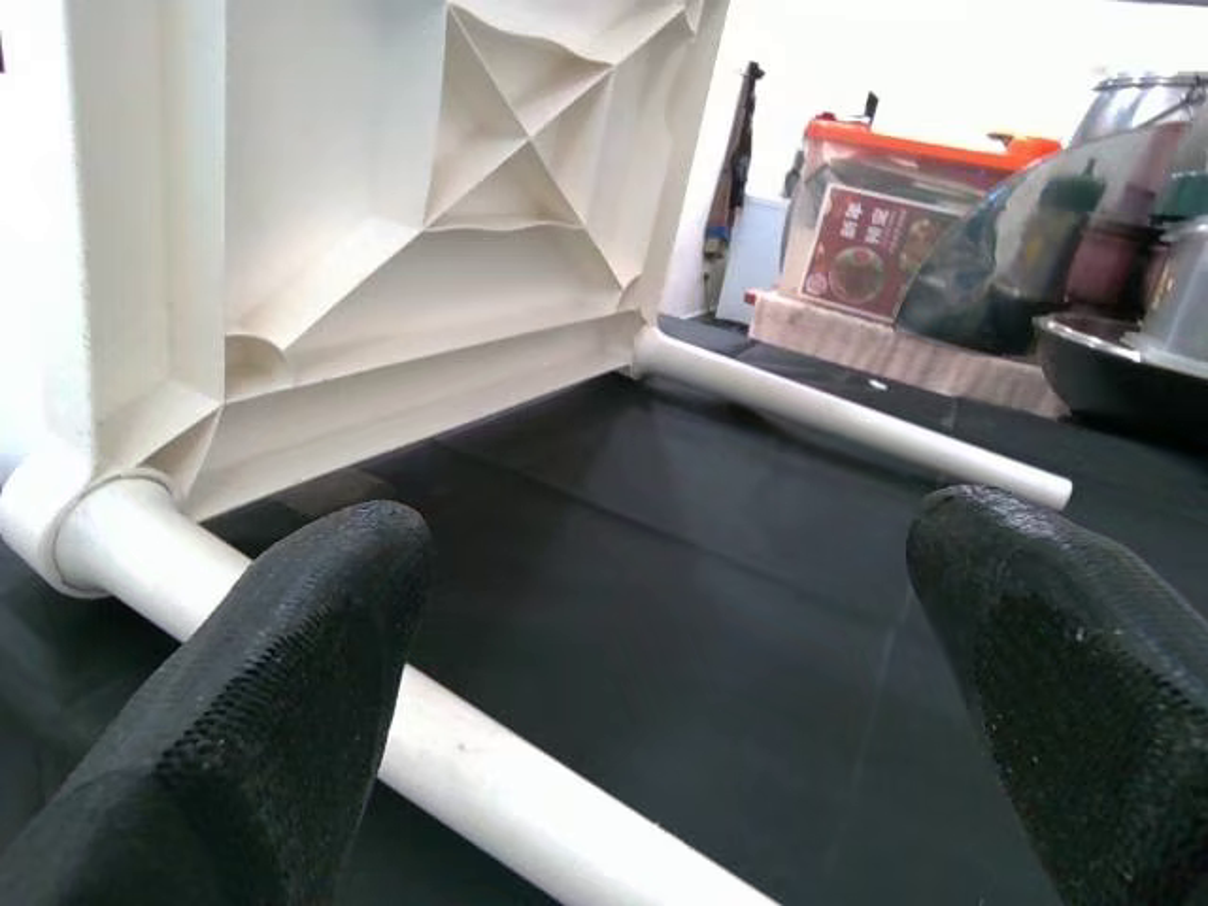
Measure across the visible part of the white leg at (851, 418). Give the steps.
True size ≈ 33.6 cm
Endpoints: (637, 347), (1071, 491)
Apparent size = √((1071 - 637)² + (491 - 347)²) = 457 px
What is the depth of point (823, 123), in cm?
118.6
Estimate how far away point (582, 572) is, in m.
0.371
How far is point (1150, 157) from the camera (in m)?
1.033
